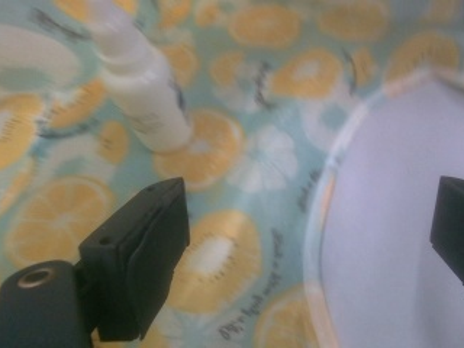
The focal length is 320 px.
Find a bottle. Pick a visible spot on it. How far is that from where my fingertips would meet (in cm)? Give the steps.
Where the fingertips would meet: at (306, 195), depth: about 11.4 cm
Bottle: at (144, 90), depth: about 13.8 cm
Ahead = object depth - fingertip depth = 13.8 - 11.4 = 2.4 cm
Right of the fingertips: about -6.9 cm
Down from the fingertips: about -4.4 cm
Total distance = sqrt(ahead^2 + right^2 + down^2) = sqrt(2.4^2 + (-6.9)^2 + (-4.4)^2) = 8.5 cm
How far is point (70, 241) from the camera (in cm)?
14.6
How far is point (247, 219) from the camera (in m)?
0.144
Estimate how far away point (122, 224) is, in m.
0.070
